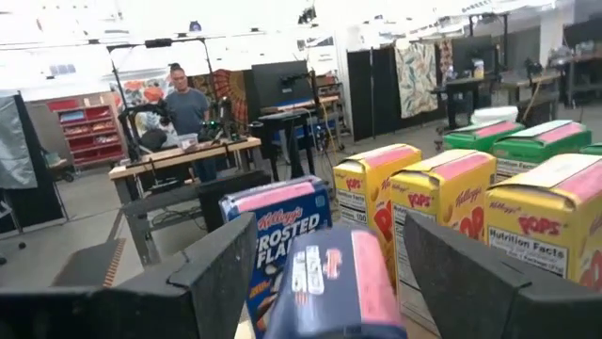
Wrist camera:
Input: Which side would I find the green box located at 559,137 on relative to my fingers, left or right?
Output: right
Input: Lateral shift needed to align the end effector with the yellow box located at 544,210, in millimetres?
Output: 102 millimetres right
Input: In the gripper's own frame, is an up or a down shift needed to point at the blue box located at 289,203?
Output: down
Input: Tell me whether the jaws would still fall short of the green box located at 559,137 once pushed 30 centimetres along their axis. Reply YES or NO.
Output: NO
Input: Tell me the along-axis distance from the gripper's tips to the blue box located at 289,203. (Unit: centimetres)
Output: 8.9 centimetres
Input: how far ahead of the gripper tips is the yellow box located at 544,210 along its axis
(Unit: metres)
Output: 0.030 metres
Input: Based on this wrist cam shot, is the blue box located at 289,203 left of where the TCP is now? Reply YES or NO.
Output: YES
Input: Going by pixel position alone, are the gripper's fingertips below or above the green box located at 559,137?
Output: below
